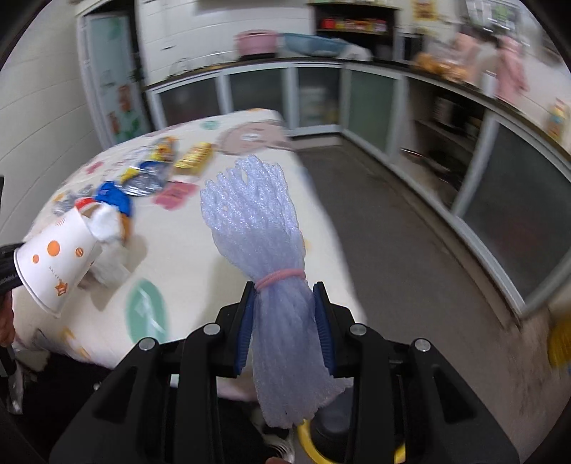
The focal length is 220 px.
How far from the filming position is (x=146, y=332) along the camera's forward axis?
0.17 metres

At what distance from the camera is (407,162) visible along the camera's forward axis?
1.17 meters

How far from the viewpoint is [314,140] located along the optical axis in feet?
5.39

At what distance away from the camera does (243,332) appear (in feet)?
0.26

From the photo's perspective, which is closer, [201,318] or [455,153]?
[201,318]

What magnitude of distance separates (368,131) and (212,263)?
4.659ft

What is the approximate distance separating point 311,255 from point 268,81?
4.727 ft

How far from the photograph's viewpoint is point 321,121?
1575 millimetres

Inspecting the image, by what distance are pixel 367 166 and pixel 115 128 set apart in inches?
97.10

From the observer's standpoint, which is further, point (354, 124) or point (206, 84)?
point (354, 124)

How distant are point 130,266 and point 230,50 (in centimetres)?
196.0

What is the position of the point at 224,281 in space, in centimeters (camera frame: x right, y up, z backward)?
(-6.4, -5.1, -22.1)

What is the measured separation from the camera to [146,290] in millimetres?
205

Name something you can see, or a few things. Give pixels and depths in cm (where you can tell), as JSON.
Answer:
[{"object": "foam net", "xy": [264, 250]}, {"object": "table", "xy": [200, 257], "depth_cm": 24.4}]

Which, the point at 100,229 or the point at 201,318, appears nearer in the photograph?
the point at 201,318

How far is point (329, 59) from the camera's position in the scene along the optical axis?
1182mm

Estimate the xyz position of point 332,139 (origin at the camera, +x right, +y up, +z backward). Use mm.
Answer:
(388, 764, -1669)

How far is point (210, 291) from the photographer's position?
212mm
